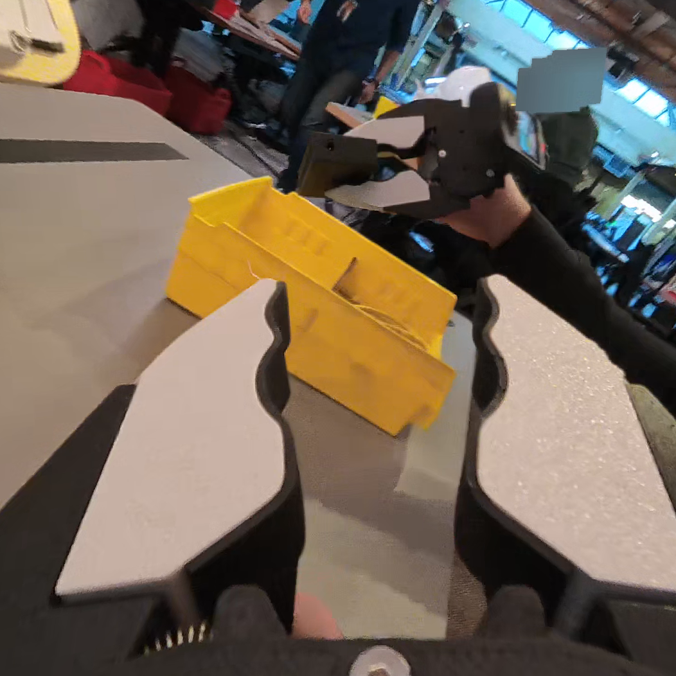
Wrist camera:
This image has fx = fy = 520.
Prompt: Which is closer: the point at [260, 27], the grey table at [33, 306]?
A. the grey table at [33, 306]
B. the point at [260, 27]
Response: A

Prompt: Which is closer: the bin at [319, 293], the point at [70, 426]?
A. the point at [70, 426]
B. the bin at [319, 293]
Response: A

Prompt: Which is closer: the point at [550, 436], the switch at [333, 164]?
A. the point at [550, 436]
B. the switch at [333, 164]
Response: A

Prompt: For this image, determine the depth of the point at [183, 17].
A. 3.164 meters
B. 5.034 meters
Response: A

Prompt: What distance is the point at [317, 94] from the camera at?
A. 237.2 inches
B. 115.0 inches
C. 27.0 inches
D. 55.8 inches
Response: B

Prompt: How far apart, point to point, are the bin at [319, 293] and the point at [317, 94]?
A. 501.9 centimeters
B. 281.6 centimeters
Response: B

